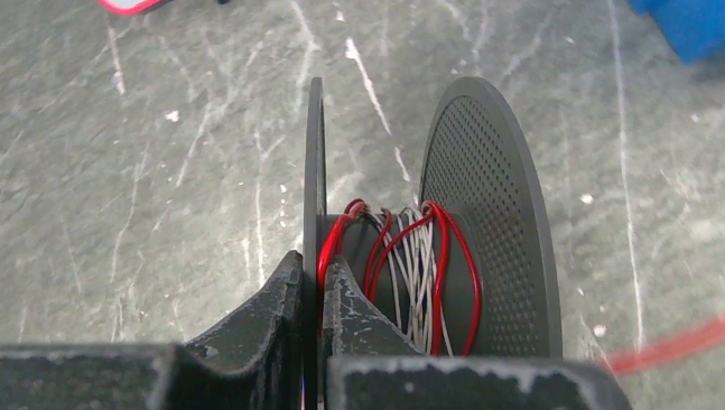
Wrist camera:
viewer distance to the surface at (476,164): 17.3 centimetres.
the surface at (704,291) to the surface at (476,164) dist: 26.8 centimetres.
the surface at (452,306) distance from lens: 17.8 centimetres.
the surface at (165,271) vs the surface at (723,137) farther: The surface at (165,271).
the surface at (704,291) depth from viewpoint: 34.1 centimetres.
